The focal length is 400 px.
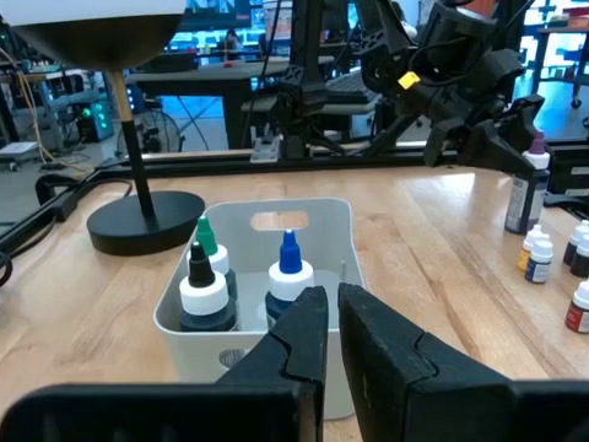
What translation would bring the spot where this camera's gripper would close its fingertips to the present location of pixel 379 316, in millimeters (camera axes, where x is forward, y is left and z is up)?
(-26, -9, 0)

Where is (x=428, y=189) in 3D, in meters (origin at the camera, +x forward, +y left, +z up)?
(0.621, -0.209, 0.049)

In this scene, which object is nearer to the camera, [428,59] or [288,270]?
[288,270]

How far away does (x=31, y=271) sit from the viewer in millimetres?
449

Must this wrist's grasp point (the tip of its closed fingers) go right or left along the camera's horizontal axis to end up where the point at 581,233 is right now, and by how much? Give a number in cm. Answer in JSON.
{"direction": "right", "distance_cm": 27.3}

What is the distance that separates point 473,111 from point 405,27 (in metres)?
0.158

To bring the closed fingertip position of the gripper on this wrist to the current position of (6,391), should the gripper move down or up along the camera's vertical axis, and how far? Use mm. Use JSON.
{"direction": "down", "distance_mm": 108}

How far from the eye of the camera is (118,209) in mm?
543

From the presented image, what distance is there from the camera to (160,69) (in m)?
1.227

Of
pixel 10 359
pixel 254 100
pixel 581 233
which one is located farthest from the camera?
pixel 254 100

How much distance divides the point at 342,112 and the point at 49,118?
4090 mm

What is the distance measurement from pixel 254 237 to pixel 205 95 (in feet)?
2.784

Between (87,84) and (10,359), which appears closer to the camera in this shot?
(10,359)

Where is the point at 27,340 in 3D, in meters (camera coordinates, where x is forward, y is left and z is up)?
(0.344, 0.235, -0.106)

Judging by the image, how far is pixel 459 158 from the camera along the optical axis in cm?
47.9

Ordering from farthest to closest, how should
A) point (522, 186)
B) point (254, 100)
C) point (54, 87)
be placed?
point (54, 87) → point (254, 100) → point (522, 186)

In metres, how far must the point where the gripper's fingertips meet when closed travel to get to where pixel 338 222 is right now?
0.292

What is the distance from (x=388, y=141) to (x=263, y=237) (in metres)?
0.432

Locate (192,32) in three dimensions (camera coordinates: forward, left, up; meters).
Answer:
(1.318, 0.341, 0.626)

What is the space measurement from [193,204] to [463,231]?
354mm

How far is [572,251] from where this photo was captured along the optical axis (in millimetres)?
396

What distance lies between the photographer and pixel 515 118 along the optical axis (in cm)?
47.6

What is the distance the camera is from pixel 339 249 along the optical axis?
1.340 ft

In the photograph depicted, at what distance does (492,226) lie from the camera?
1.639ft

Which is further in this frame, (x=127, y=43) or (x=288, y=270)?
(x=127, y=43)

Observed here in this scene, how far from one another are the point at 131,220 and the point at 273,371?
0.491m

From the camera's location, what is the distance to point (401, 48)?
52.5 centimetres
